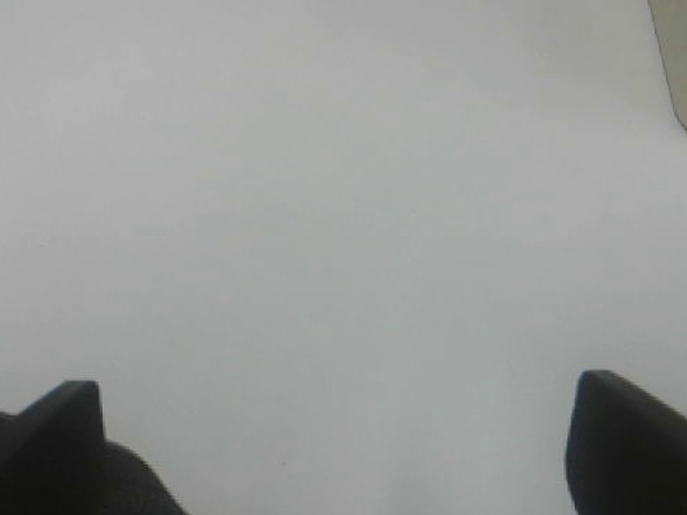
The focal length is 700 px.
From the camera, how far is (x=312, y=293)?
0.36 m

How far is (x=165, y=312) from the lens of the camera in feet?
1.17

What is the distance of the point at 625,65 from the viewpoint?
0.43 meters

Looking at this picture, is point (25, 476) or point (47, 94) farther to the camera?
point (47, 94)

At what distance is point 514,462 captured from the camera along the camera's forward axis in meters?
0.33

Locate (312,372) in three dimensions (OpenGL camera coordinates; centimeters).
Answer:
(-1.5, -5.6, -34.5)

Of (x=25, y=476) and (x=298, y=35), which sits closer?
(x=25, y=476)

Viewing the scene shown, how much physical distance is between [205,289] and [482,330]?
14.3cm

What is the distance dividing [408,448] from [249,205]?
0.15 meters

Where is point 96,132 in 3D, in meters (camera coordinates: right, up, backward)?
(-0.141, 0.072, -0.400)

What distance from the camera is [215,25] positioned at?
0.44m

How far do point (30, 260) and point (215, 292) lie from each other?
9.8 centimetres

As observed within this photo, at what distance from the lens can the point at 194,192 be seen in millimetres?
386

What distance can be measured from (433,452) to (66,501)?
24.6 cm

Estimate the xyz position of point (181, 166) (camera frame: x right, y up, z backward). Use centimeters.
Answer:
(-9.1, 5.1, -39.3)

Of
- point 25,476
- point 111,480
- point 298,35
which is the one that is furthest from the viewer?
point 298,35

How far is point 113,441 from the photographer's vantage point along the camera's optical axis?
12.94 inches

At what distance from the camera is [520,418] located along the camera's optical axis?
0.34m

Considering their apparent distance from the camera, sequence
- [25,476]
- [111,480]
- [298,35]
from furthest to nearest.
[298,35]
[111,480]
[25,476]

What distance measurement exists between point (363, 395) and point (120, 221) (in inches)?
6.29

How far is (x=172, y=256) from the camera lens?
370 mm

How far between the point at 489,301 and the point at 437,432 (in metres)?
0.07

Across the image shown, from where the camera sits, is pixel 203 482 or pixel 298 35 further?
pixel 298 35
